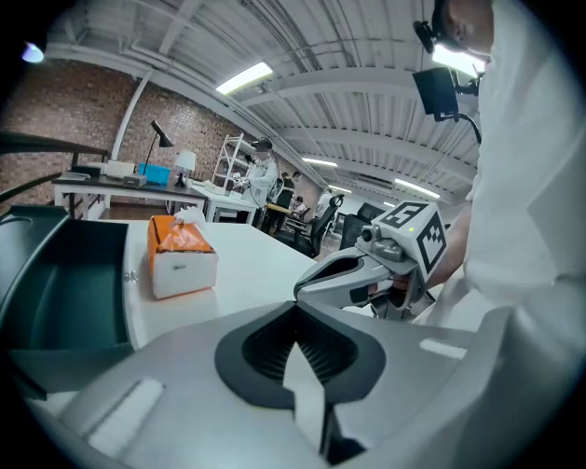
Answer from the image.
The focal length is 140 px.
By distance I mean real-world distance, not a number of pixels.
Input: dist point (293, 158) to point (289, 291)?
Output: 4.87 metres.
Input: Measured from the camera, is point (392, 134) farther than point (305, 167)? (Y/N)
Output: N.
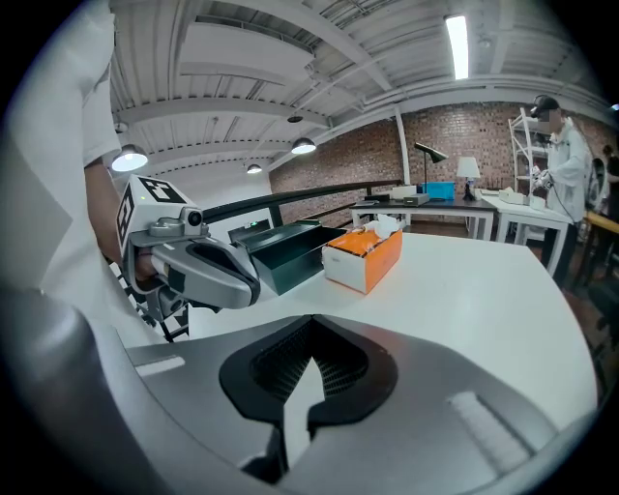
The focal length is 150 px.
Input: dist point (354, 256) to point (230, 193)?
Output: 4.57 metres.
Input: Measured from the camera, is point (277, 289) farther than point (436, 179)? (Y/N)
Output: N.
